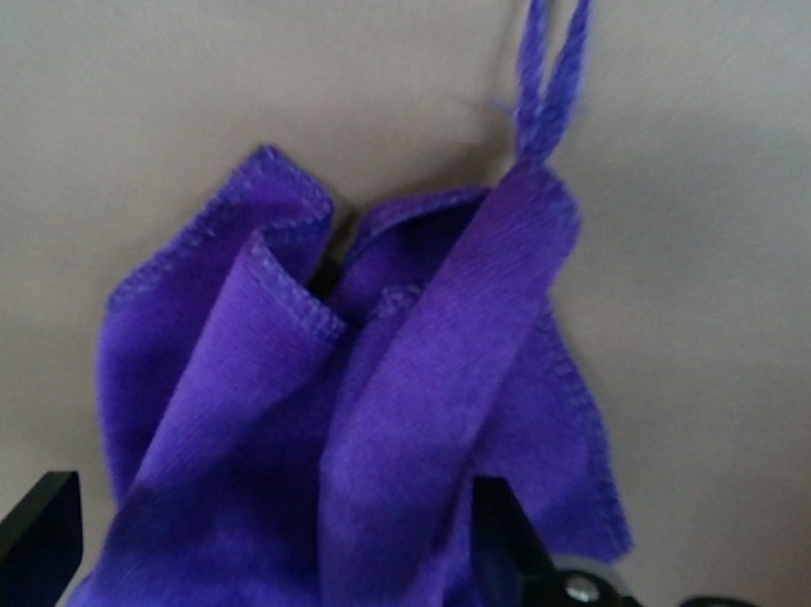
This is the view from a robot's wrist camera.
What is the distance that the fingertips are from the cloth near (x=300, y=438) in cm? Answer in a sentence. The cloth sits 2.5 cm from the gripper's fingertips.
